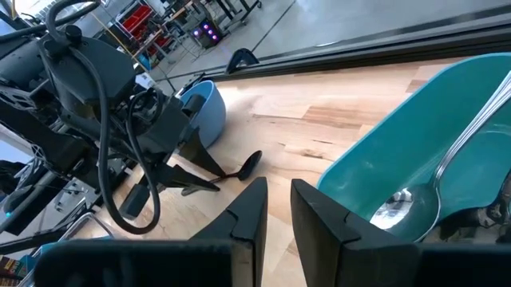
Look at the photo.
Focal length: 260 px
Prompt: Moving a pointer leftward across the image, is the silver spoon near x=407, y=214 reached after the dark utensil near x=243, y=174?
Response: no

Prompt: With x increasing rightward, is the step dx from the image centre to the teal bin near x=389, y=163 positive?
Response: yes

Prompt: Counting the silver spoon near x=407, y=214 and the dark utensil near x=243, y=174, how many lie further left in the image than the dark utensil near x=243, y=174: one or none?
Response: none

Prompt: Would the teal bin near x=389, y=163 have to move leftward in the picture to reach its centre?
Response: yes

